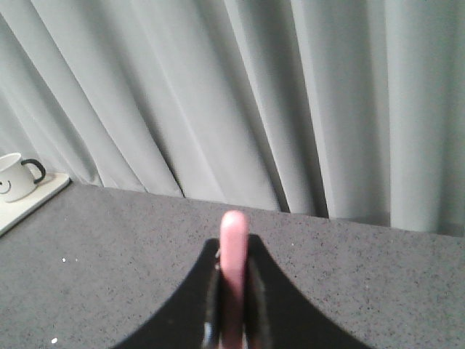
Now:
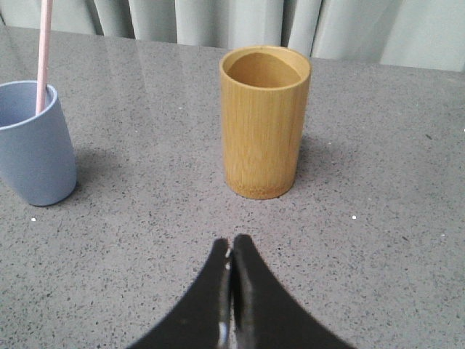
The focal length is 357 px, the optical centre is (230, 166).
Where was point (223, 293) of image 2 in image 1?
on the gripper
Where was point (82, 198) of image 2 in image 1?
out of view
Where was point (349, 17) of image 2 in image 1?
out of view
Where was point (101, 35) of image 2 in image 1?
[286, 211]
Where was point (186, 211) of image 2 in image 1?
out of view
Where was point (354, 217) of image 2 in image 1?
out of view
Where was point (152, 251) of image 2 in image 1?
out of view
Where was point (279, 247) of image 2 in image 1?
out of view
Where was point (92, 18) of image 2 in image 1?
[276, 195]
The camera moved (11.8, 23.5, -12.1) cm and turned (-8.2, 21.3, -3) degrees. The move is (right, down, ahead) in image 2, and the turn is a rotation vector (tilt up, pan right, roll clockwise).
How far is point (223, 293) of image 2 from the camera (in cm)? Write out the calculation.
Same point in image 1: it moves with the camera, so can't triangulate
Depth by eye ~ 8.1 cm
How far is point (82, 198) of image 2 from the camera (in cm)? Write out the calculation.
Same point in image 1: out of view, so can't triangulate
Depth by eye ~ 36.1 cm
